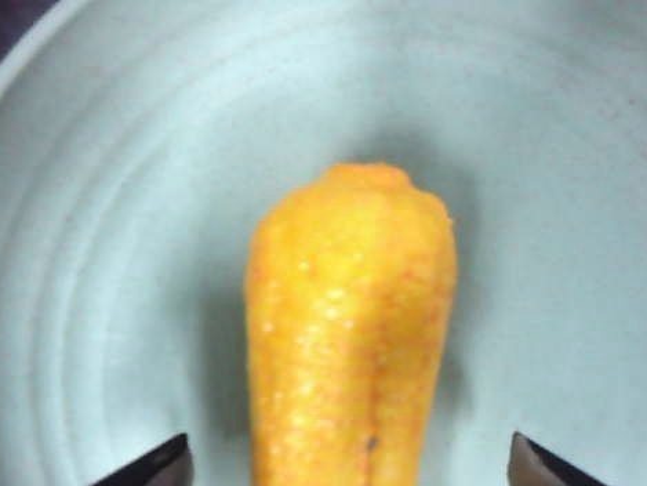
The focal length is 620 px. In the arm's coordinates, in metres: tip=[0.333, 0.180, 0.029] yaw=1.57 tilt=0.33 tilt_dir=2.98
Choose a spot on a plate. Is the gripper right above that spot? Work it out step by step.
Plate: pixel (598, 138)
Where the gripper would land: (352, 449)
Gap right in the picture ≈ 0.055 m
Gap up in the picture ≈ 0.069 m
Picture right, in the arm's axes = (cos(yaw), sin(yaw)) = (cos(1.57), sin(1.57)) = (0.001, 1.000)
Picture up, in the arm's axes = (-sin(yaw), cos(yaw)) = (-1.000, 0.001)
Move = gap right × picture right + gap up × picture up = 0.055 × (0.001, 1.000) + 0.069 × (-1.000, 0.001) = (-0.069, 0.055) m
New position = tip + move = (0.333, 0.180) + (-0.069, 0.055) = (0.264, 0.235) m
Length of the move = √((-0.069)² + 0.055²) = 0.088 m
Lined up (within 0.02 m)? 0.088 ≥ 0.02, so no
